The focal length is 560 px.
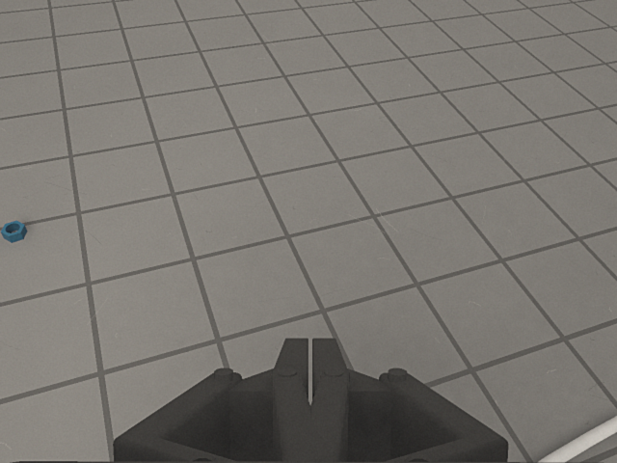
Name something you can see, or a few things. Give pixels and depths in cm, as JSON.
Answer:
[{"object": "nut", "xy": [13, 228], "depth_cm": 27.9}]

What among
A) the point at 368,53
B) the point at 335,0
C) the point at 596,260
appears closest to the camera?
the point at 596,260

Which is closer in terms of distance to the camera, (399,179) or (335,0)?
(399,179)

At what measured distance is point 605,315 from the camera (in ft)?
0.866

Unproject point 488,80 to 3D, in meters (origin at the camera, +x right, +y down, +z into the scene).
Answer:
(0.131, -0.110, 0.407)

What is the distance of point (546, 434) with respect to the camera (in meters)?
0.222

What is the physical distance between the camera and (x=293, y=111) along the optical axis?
36.6 cm

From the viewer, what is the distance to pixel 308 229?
11.53 inches

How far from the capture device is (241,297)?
0.853 feet

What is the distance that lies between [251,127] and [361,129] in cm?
7.0

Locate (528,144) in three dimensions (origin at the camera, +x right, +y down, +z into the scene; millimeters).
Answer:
(140, -55, 355)

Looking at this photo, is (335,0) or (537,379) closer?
(537,379)

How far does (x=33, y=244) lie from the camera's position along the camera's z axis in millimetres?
275

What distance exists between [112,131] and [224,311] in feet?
0.504

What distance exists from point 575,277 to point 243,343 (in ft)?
0.550

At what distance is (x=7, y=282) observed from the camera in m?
0.259

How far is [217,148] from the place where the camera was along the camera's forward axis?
13.21 inches

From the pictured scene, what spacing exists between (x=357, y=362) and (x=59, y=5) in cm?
38.9
